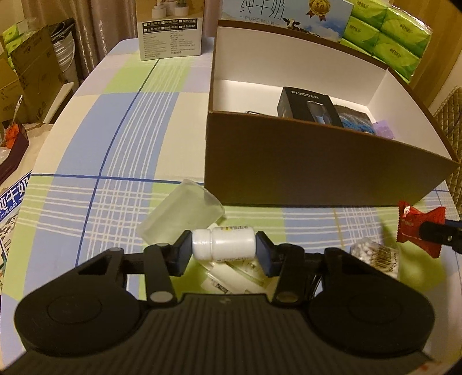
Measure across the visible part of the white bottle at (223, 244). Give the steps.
Real size ≈ 2.4 cm
Edge pixels: (223, 226), (224, 261)
Size in the image = √((224 − 223)² + (261 − 226)²) = 35 px
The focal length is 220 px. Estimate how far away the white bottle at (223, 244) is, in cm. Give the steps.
Depth = focal length × real size / size in the image = 220 × 2.4 / 35 = 15.1 cm
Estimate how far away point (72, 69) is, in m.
0.95
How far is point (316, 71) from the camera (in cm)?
32.4
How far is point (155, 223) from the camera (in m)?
0.20
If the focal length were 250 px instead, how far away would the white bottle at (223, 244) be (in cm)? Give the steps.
Depth = focal length × real size / size in the image = 250 × 2.4 / 35 = 17.1 cm
